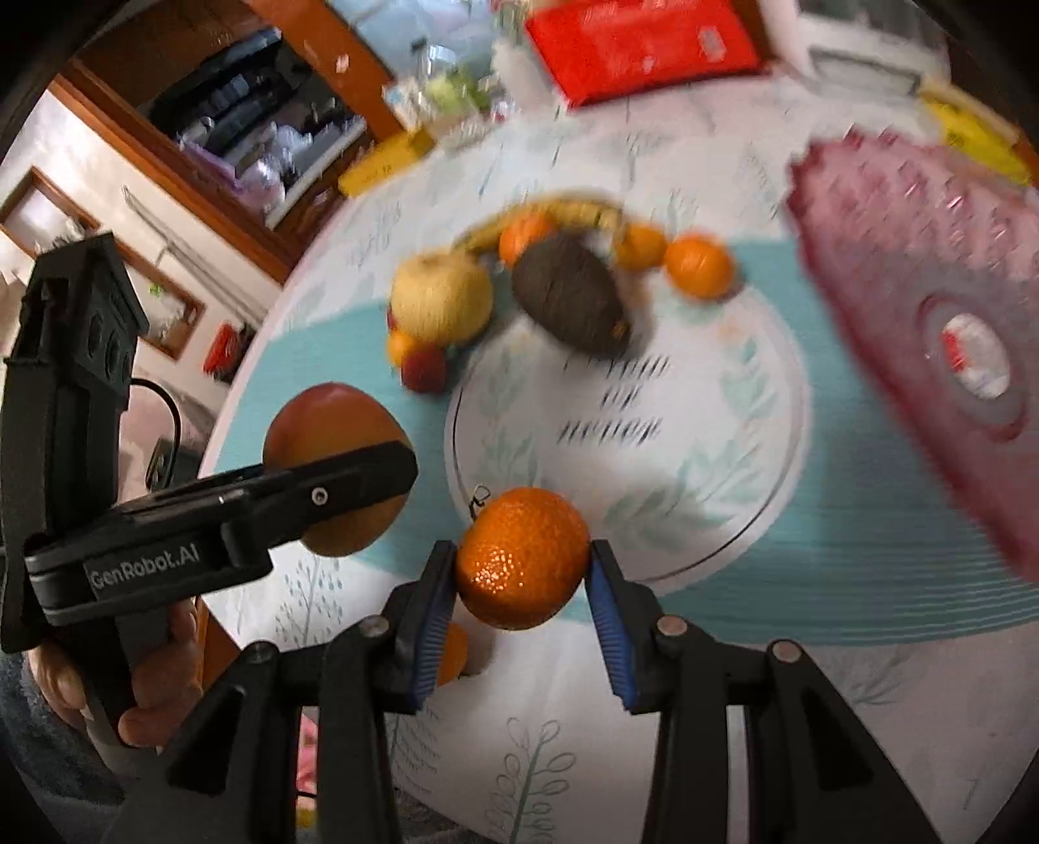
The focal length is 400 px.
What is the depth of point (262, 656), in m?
0.06
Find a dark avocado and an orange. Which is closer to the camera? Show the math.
Dark avocado: pixel (564, 285), depth ≈ 18.1 cm
Orange: pixel (521, 561), depth ≈ 9.9 cm
Compare the depths: 9.9 < 18.1
Closer: orange
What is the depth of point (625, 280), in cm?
22.7
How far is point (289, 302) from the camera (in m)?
0.50
